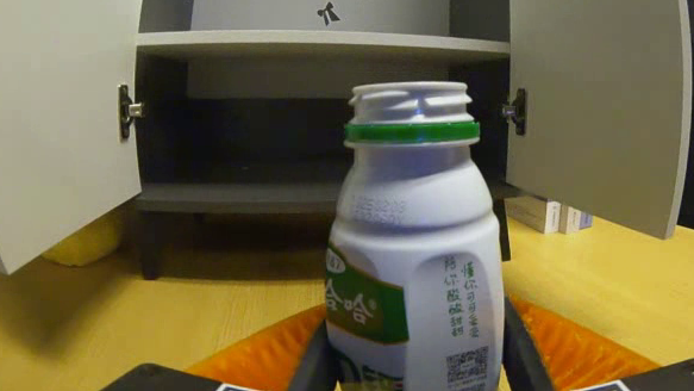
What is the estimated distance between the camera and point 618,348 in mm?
86

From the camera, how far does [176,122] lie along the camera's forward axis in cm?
55.6

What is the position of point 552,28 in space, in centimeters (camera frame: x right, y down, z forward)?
(21.3, -19.4, 31.8)

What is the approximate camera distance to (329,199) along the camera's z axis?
1.407ft

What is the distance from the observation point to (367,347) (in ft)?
0.335

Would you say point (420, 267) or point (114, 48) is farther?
point (114, 48)

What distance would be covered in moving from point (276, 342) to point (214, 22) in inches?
25.88

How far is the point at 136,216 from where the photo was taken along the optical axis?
43.9cm

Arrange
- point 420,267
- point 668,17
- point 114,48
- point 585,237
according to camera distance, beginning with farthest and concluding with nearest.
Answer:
point 585,237 → point 114,48 → point 668,17 → point 420,267

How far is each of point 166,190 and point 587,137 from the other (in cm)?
47.4

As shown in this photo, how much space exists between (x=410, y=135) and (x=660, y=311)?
42.3 cm

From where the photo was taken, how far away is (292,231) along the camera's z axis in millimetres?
640

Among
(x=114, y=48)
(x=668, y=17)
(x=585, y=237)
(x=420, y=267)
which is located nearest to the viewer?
(x=420, y=267)

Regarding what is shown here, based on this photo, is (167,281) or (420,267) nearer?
(420,267)

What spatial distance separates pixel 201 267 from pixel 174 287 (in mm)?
67

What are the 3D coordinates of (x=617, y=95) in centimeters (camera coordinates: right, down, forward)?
(22.6, -8.7, 25.1)

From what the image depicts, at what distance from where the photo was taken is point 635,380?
64mm

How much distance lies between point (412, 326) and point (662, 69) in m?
0.275

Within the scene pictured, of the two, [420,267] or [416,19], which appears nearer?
[420,267]

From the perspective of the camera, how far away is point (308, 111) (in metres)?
0.633

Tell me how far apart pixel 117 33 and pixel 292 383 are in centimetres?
38.6

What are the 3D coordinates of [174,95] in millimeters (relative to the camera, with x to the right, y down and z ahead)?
(-274, -158, 532)

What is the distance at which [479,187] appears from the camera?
0.315ft
